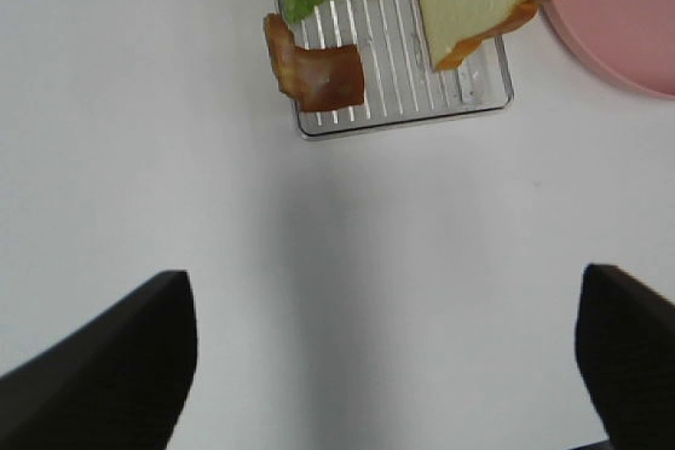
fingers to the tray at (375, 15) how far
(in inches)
Approx. 12.2 inches.
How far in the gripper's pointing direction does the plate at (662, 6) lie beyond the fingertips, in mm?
Approx. 344 millimetres.
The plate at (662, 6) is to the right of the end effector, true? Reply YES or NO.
YES.
